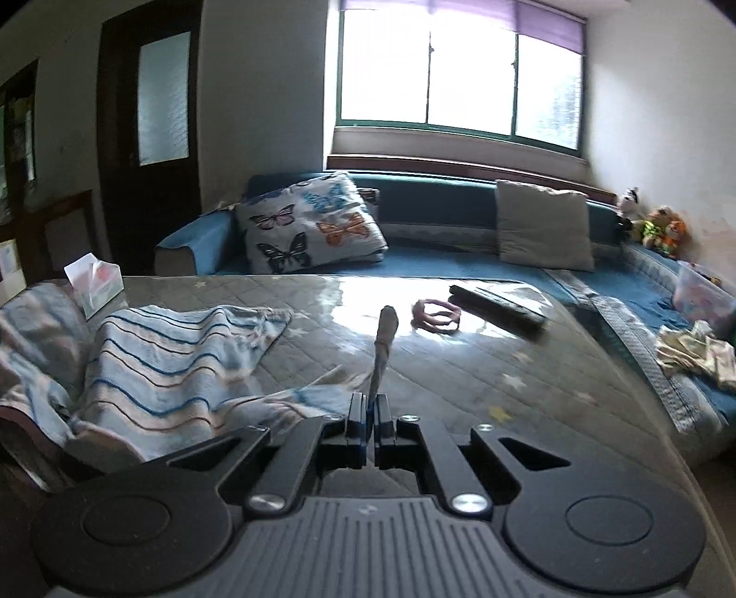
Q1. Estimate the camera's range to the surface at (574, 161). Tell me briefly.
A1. It's roughly 238 cm from the lens.

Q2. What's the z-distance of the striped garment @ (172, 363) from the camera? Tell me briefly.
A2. I'd estimate 33 cm.

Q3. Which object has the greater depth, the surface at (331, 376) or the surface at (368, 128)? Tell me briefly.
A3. The surface at (368, 128) lies farther out.

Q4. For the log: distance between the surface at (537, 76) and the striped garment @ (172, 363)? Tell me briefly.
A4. It's about 315 cm.

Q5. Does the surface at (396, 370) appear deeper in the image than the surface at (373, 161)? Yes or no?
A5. no

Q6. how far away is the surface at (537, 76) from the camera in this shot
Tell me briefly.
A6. Roughly 220 cm from the viewpoint.

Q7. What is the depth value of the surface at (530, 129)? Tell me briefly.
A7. It's roughly 241 cm from the lens.

